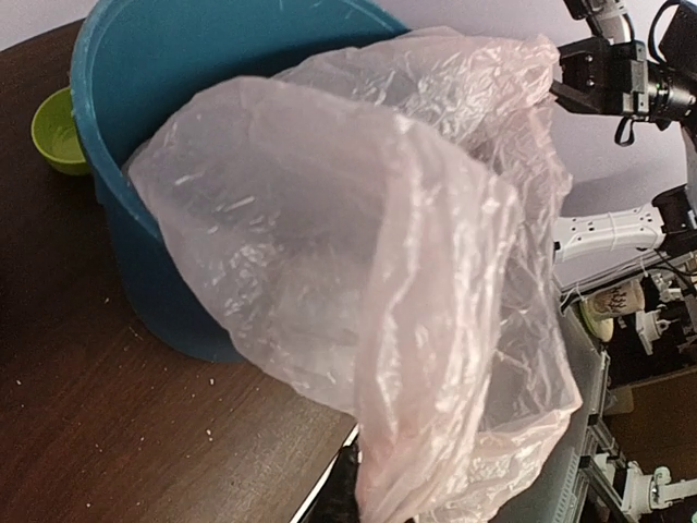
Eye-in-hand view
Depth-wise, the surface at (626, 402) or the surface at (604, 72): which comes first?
The surface at (604, 72).
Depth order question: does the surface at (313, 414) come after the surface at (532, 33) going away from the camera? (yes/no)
No.
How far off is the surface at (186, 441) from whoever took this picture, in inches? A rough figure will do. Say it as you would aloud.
Twelve inches.
